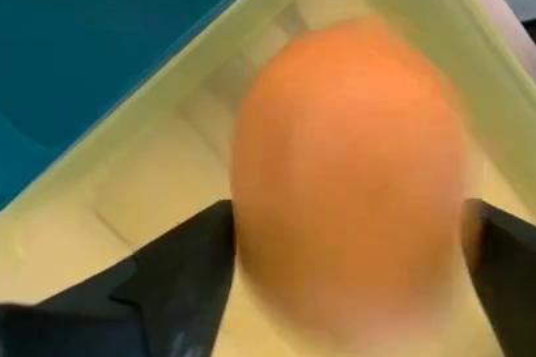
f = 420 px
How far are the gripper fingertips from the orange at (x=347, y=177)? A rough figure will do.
2 cm
